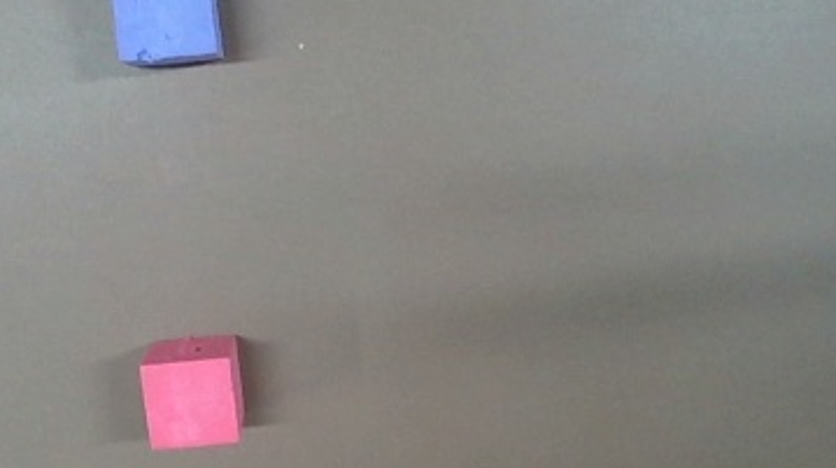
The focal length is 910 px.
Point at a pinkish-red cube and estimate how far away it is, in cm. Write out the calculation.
Pixel: (194, 392)
Opposite edges: (143, 396), (243, 388)
Size in pixels = √((243 − 143)² + (396 − 388)²) = 100 px
True size ≈ 6.6 cm
Distance = focal length × true size / size in pixels = 910 × 6.6 / 100 = 60.1 cm
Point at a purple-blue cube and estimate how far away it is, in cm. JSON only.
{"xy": [164, 10], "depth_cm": 55.3}
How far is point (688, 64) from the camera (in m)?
0.616
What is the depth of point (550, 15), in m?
0.610
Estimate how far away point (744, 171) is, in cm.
62.8
